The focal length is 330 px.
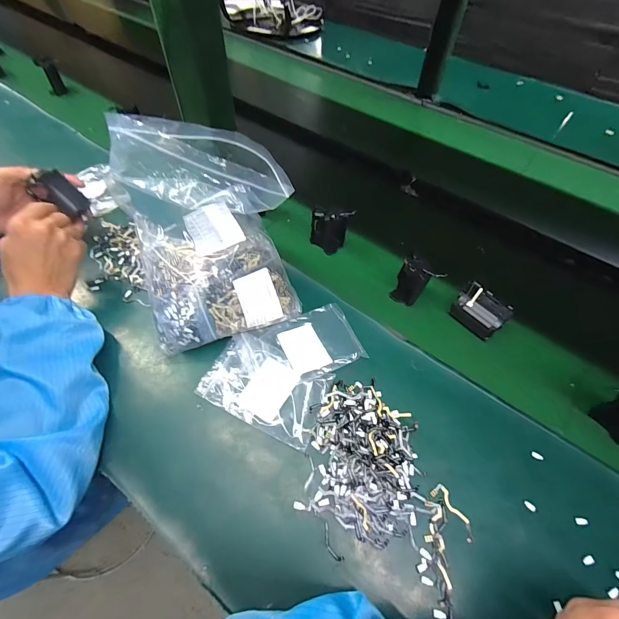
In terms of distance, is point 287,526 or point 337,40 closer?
point 287,526

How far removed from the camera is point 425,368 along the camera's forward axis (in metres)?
0.424

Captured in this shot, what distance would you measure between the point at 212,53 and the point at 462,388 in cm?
44.8

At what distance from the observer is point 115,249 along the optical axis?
52.1 centimetres

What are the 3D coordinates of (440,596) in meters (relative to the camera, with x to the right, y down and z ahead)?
(0.119, 0.261, 0.302)

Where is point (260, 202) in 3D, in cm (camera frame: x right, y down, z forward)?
(-5.7, -12.6, 39.0)

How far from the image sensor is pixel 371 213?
78.7cm

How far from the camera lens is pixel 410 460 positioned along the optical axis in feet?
1.187

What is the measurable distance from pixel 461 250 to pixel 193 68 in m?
0.579

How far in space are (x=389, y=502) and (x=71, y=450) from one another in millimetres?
321

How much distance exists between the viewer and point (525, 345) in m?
0.455

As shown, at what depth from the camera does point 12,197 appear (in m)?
0.473

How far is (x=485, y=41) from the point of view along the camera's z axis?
102.3 centimetres

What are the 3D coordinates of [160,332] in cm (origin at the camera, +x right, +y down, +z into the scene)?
(-18.5, 2.9, 41.4)

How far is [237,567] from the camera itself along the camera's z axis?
0.315 m

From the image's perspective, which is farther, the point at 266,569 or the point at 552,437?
the point at 552,437

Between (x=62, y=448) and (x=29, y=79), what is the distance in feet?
3.286

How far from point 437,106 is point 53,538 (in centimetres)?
117.5

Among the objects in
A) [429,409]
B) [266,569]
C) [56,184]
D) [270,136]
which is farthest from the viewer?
[270,136]

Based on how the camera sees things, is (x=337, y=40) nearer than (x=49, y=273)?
No

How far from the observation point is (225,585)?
307mm

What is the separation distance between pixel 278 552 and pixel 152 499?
0.449ft

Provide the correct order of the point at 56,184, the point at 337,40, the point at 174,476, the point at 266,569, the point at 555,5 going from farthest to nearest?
the point at 337,40, the point at 555,5, the point at 56,184, the point at 174,476, the point at 266,569
